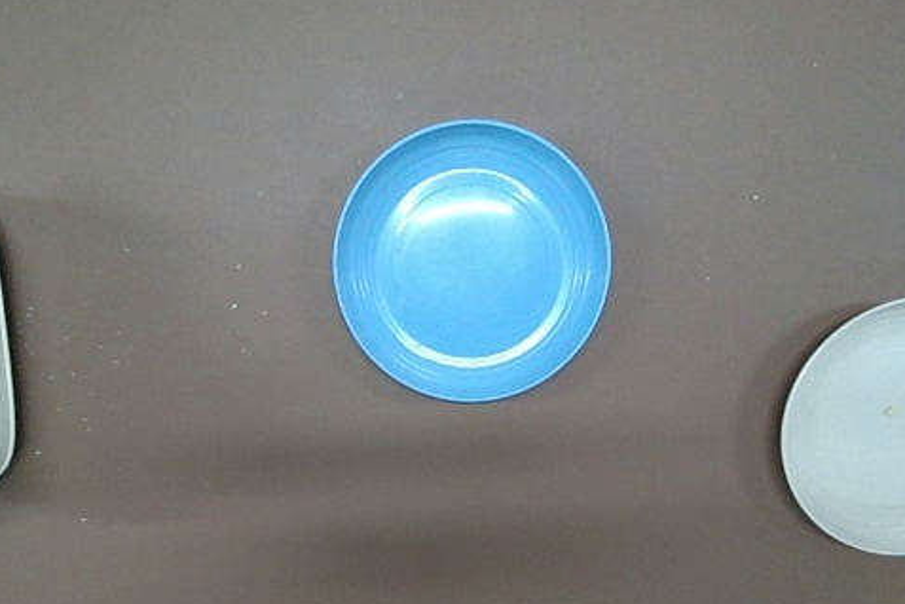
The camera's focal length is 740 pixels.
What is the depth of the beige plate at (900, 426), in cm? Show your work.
Real size ≈ 19.3 cm
Edges: (896, 301), (896, 555)
Size in the image = 555 - 301 = 254 px
Distance = focal length × real size / size in the image = 740 × 19.3 / 254 = 56.2 cm
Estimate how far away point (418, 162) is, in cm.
52.3
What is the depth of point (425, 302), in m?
0.548
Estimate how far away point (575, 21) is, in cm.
51.6
